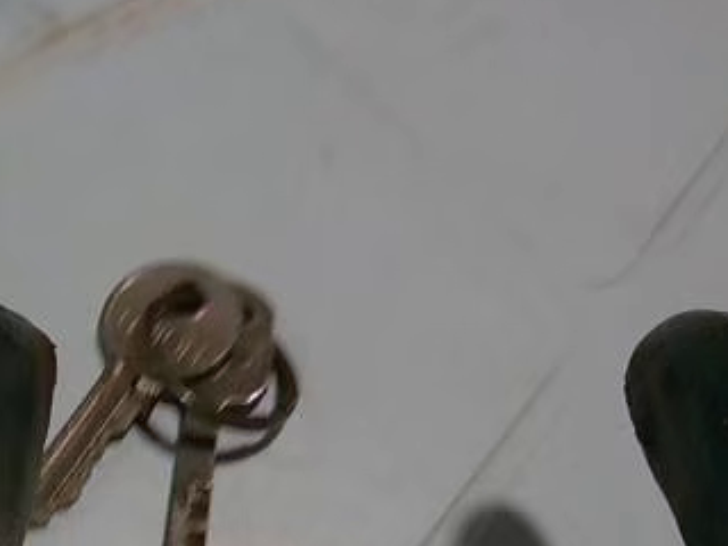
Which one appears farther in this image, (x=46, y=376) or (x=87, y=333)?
(x=87, y=333)

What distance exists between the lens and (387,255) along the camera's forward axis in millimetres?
160

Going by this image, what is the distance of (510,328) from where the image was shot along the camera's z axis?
0.517 ft

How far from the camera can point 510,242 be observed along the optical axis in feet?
0.56

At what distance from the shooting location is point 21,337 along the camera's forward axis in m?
0.09

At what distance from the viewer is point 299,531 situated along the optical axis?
0.12m

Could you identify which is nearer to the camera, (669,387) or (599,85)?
(669,387)

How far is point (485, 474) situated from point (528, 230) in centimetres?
5.3

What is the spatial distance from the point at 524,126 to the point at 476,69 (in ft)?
0.06

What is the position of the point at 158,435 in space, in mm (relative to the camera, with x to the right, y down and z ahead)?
(-29, 23, 128)

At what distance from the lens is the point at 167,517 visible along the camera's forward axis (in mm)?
121

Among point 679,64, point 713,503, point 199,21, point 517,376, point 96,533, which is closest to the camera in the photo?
point 713,503

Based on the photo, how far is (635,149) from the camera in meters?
0.20

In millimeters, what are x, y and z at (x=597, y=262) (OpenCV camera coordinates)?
(42, -2, 173)

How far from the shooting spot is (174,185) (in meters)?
0.16

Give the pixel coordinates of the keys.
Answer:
[176, 381]

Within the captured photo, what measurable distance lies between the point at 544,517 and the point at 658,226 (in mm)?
72

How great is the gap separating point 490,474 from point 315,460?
27 millimetres
